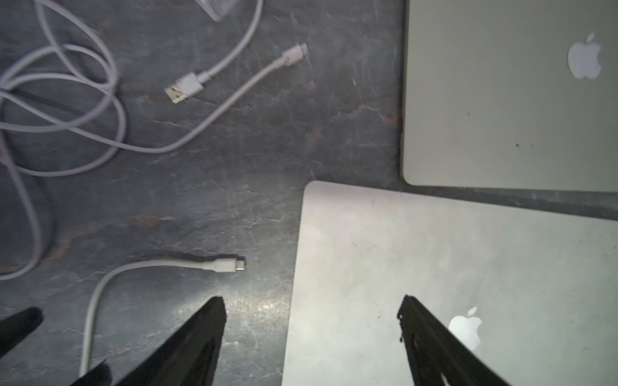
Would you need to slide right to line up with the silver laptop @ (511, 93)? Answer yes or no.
Yes
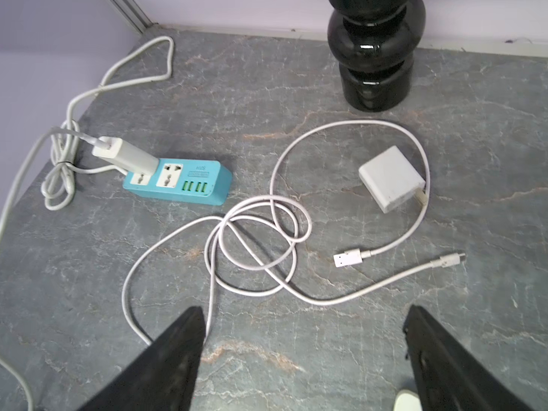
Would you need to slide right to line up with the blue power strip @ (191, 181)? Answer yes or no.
No
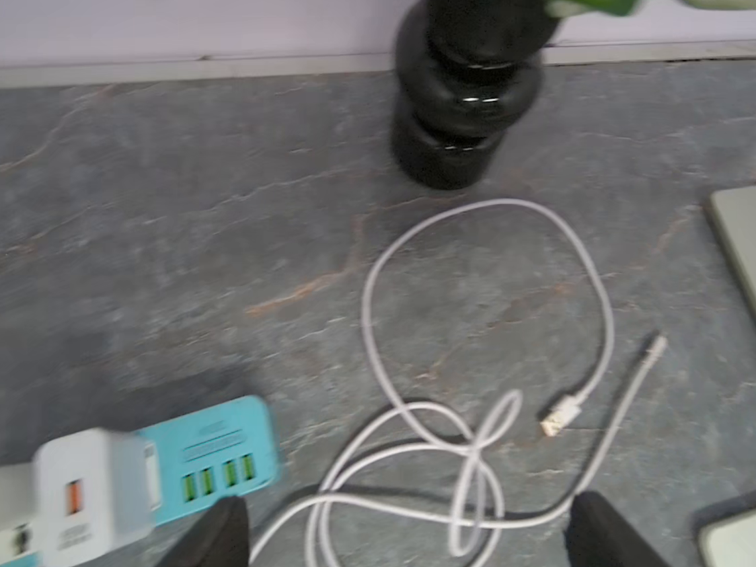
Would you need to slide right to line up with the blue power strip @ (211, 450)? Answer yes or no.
No
